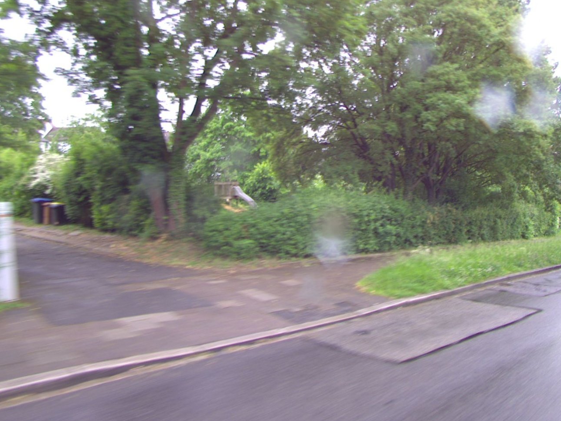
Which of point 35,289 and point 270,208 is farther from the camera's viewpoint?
point 270,208

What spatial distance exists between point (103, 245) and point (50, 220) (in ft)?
21.7

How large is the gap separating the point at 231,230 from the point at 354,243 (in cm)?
428

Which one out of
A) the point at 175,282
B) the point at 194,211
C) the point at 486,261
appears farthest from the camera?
the point at 194,211

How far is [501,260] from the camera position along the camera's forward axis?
36.3 ft

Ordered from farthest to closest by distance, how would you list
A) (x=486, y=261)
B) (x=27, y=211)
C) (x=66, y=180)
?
(x=27, y=211) > (x=66, y=180) > (x=486, y=261)

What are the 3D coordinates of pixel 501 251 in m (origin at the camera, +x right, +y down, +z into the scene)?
(6.37, 1.15, 12.59)

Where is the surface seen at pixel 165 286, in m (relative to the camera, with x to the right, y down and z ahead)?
(-2.12, 1.35, 7.91)

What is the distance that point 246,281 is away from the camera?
861cm

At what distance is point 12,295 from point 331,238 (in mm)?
7823

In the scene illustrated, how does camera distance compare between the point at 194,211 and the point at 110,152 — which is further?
the point at 110,152

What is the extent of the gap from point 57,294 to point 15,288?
133cm

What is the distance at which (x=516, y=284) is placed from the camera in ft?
32.5

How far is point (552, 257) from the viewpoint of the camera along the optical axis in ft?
45.1

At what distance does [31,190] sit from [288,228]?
14.0 meters

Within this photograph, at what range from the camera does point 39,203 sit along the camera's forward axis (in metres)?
18.3

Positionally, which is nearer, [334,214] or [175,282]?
[175,282]

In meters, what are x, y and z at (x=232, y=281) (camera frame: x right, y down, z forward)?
(-0.95, 1.37, 8.62)

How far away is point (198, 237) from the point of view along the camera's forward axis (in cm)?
1307

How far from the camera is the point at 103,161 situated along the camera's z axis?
16.3m

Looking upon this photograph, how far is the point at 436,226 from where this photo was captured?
57.0ft

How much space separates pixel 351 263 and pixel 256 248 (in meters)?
2.53

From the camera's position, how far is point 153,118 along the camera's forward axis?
12805mm
